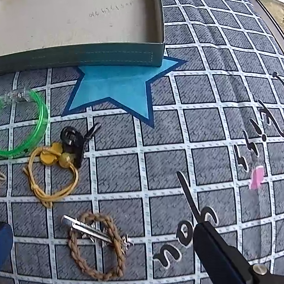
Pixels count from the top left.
1. Straight-line distance, the metal clip seen at (x=82, y=227) to the open teal box seen at (x=52, y=60)?
17.1 cm
2. need distance the black clip seen at (x=75, y=140) to the spot at pixel (x=98, y=83)
6.9 cm
3. the depth at the open teal box seen at (x=52, y=60)?
20.2 cm
4. Say the depth of the metal clip seen at (x=82, y=227).
16.0 cm
5. the depth at the black clip seen at (x=75, y=140)?
17.7 cm
6. Now find how far the spot at pixel (x=73, y=58) is from the spot at pixel (x=188, y=225).
19.5 cm
